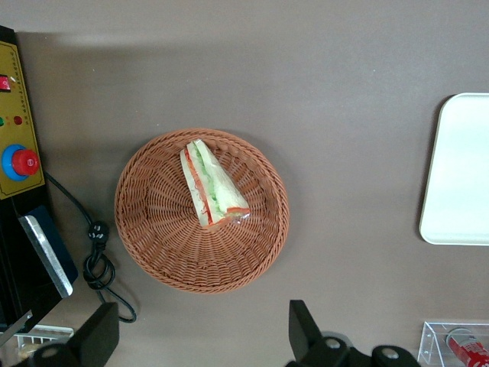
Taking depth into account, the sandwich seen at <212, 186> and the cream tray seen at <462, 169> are 43.0 centimetres apart.
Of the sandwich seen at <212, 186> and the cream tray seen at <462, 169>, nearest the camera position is the sandwich.
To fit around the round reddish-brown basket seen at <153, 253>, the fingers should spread 29.1 centimetres.
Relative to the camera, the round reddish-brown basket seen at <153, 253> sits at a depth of 53.9 centimetres.
